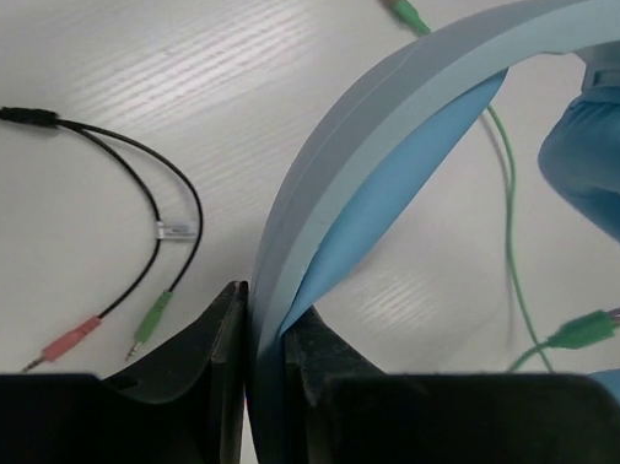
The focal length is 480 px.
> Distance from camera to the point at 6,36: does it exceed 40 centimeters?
nope
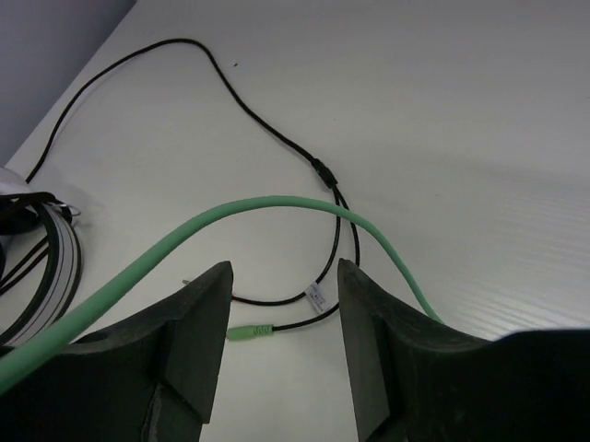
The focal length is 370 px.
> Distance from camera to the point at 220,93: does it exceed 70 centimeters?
nope
